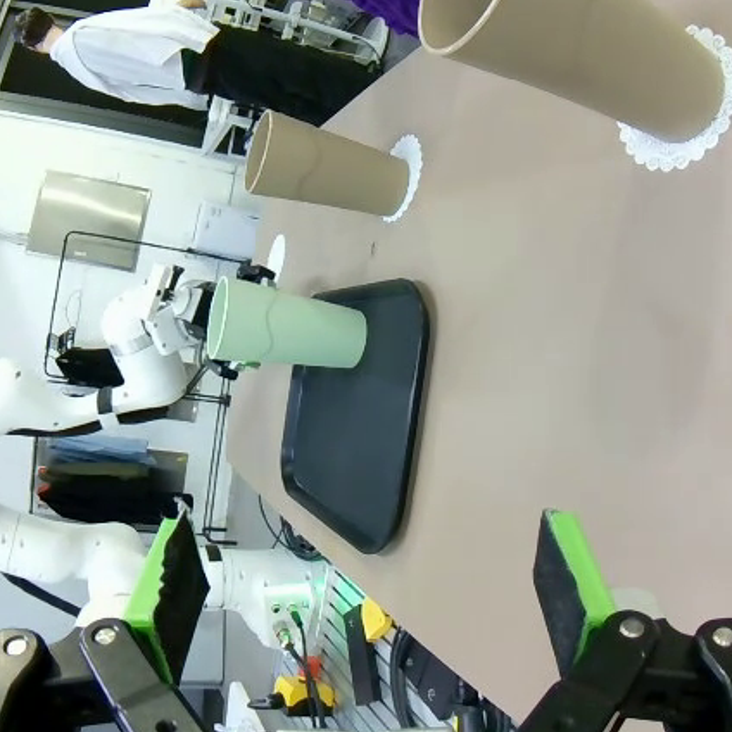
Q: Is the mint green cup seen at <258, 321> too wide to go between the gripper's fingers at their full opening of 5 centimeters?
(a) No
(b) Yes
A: b
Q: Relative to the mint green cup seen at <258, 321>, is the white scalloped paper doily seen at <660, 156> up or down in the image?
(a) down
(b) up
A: b
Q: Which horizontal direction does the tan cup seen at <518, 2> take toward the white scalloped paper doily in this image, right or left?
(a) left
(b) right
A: b
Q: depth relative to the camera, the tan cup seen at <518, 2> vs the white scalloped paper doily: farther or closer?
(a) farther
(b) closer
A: b
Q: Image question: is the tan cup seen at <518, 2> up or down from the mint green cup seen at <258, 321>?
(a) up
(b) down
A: a
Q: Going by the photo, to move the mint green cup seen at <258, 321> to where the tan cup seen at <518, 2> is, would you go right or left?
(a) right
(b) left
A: a
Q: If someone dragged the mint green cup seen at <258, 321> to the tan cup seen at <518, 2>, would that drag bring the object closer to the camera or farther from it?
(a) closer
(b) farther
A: a
